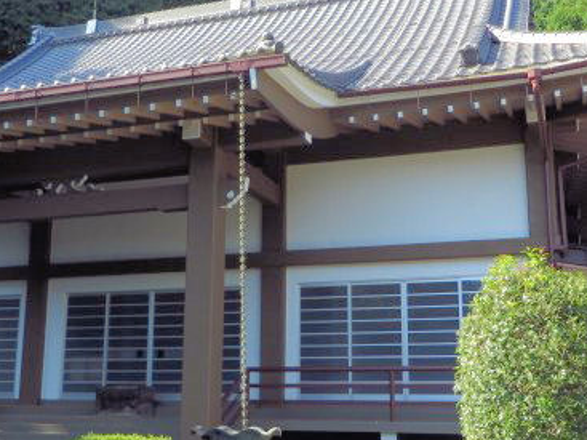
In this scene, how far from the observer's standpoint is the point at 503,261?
5985mm

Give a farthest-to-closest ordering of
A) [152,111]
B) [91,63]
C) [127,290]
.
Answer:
[91,63]
[127,290]
[152,111]

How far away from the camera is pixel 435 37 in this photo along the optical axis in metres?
12.6

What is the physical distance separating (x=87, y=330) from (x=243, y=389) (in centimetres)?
493

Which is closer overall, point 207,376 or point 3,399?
point 207,376

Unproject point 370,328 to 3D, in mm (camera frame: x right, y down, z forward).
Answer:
(989, 1407, 10262)

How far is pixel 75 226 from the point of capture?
12006 mm

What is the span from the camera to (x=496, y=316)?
572 centimetres

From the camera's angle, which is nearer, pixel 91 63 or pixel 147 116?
pixel 147 116

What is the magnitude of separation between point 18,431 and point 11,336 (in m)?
2.16

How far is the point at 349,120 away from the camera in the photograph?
972 centimetres

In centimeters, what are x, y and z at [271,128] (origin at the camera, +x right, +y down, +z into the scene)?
(-27, -109, 944)

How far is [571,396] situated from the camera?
5.32 metres

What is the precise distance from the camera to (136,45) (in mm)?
16928

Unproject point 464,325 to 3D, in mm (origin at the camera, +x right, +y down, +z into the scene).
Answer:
(1290, 797, 6012)

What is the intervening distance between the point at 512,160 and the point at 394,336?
2682 millimetres

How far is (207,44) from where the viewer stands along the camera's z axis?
15722mm

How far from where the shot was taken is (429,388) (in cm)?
976

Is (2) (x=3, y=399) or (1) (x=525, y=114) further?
(2) (x=3, y=399)

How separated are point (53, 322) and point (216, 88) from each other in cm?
543

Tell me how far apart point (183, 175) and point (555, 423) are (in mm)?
7211

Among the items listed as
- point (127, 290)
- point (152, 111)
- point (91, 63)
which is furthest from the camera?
point (91, 63)

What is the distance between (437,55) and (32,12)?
1942cm
